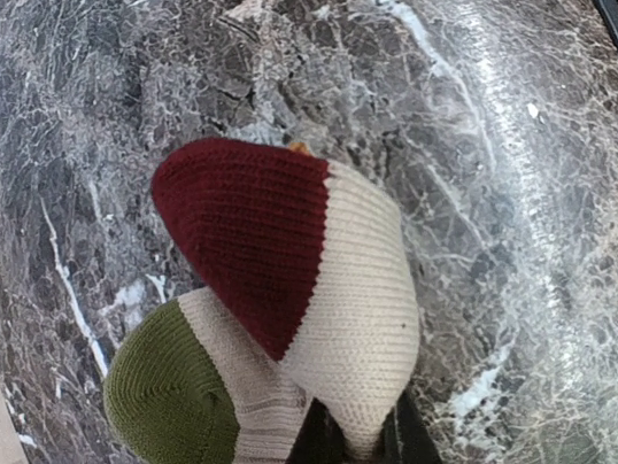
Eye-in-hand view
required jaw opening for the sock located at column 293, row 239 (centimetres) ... 4.2
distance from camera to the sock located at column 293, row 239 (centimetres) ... 7.2
